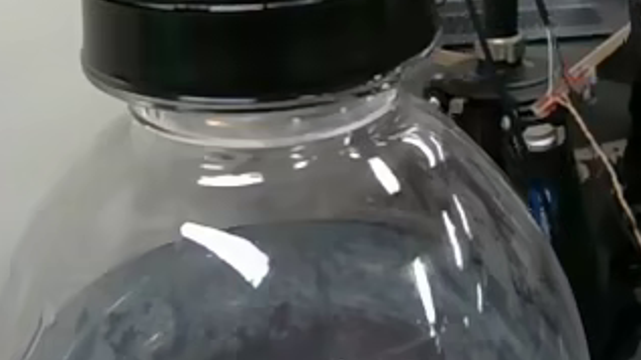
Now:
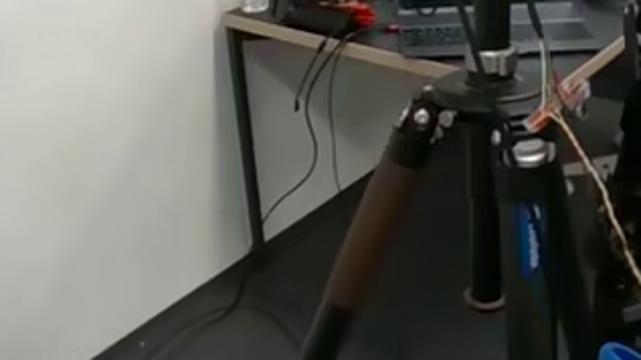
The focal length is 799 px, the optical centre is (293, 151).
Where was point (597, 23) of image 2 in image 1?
[609, 7]
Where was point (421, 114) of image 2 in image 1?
[432, 102]
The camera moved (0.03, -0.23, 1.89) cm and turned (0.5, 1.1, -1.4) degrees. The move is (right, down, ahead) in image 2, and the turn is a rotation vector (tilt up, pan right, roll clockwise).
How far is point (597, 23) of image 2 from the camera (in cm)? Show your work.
Same point in image 1: (609, 7)
Lens distortion: small
Without the rotation = (609, 7) rotated by (-0.5, -1.1, 1.4) degrees = (594, 23)
Disparity in x = 594 - 597 = -3 px, too small to triangulate
Estimated depth: about 152.5 cm
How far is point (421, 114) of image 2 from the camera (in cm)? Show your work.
Same point in image 1: (432, 102)
Lens distortion: small
Without the rotation = (432, 102) rotated by (-0.5, -1.1, 1.4) degrees = (417, 112)
Disparity in x = 417 - 421 = -4 px, too small to triangulate
Estimated depth: about 72.0 cm
